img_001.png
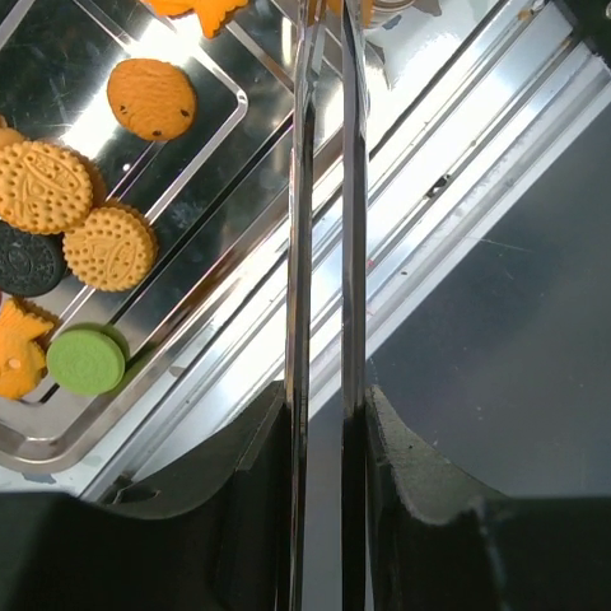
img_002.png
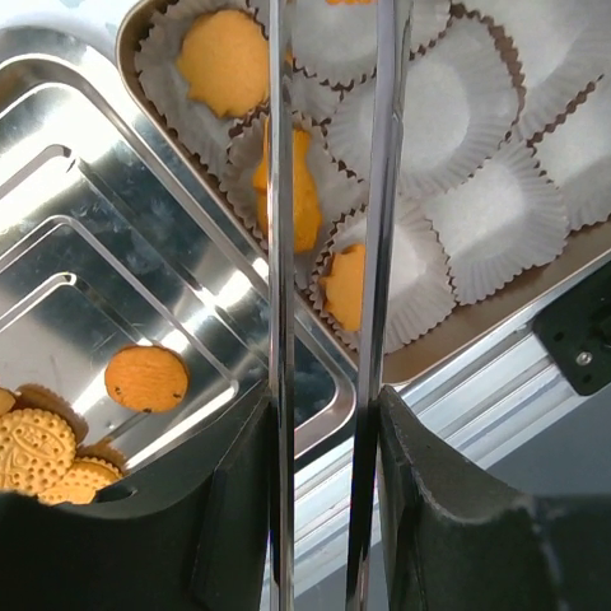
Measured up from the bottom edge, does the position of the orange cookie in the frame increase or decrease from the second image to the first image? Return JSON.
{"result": "increase"}
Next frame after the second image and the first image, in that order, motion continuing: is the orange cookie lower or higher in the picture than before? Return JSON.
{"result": "higher"}
